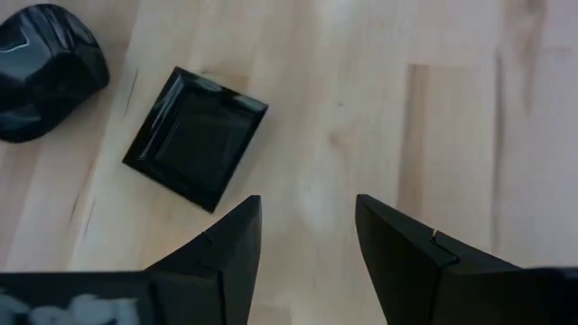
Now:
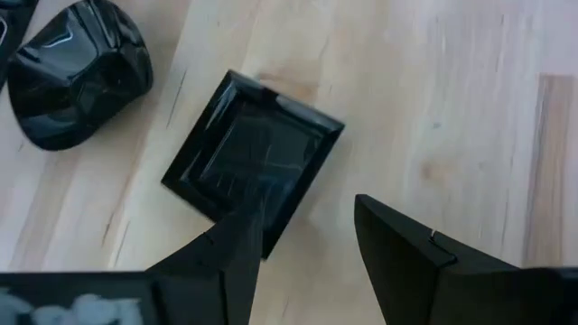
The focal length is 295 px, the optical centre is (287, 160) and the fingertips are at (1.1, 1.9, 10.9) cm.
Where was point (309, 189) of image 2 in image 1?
[242, 158]
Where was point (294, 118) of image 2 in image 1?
[231, 104]
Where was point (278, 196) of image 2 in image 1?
[219, 166]
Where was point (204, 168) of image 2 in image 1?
[160, 148]
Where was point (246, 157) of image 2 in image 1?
[193, 137]
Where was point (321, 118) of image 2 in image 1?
[252, 102]
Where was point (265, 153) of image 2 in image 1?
[208, 133]
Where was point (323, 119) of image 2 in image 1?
[253, 102]
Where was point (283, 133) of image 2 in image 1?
[222, 116]
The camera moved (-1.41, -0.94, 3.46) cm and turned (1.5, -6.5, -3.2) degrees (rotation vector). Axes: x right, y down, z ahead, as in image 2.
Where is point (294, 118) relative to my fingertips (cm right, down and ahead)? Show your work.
In image 1: (231, 104)
Lens distortion: small
With the camera's turn undone = (231, 104) rotated by (-1.5, 6.5, 3.2) degrees = (268, 111)
Parallax in x = 268 - 294 = -26 px
Pixels from centre = 268 - 287 = -19 px
Depth = (focal length · move right - pixels from centre · move ahead) / parallax = (295 · (-1.41) - (-19) · 3.46) / (-26) = (-415.95 - (-65.74)) / (-26) = -350.21 / (-26) = 13.5 cm
Right of the camera = (x - centre x) · depth / focal length = (294 - 287) · 13.5 / 295 = 0.3 cm
Down from the camera = (y - centre y) · depth / focal length = (118 - 160) · 13.5 / 295 = -1.9 cm
From the fingertips = (right, down, depth) - fingertips = (0.3, -1.9, 13.5) - (1.1, 1.9, 10.9) = (-0.8, -3.8, 2.6) cm
Would the fingertips close on that exact spot? no
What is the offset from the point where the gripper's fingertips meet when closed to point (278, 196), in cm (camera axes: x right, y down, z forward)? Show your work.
In image 1: (219, 166)
Lens distortion: small
With the camera's turn undone = (219, 166) rotated by (-1.5, 6.5, 3.2) degrees = (253, 171)
Parallax in x = 253 - 278 = -25 px
Pixels from centre = 253 - 287 = -34 px
Depth = (focal length · move right - pixels from centre · move ahead) / parallax = (295 · (-1.41) - (-34) · 3.46) / (-25) = (-415.95 - (-117.64)) / (-25) = -298.31 / (-25) = 11.9 cm
Right of the camera = (x - centre x) · depth / focal length = (278 - 287) · 11.9 / 295 = -0.4 cm
Down from the camera = (y - centre y) · depth / focal length = (196 - 160) · 11.9 / 295 = 1.5 cm
From the fingertips = (right, down, depth) - fingertips = (-0.4, 1.5, 11.9) - (1.1, 1.9, 10.9) = (-1.5, -0.4, 1.0) cm
Would the fingertips close on that exact spot? maybe
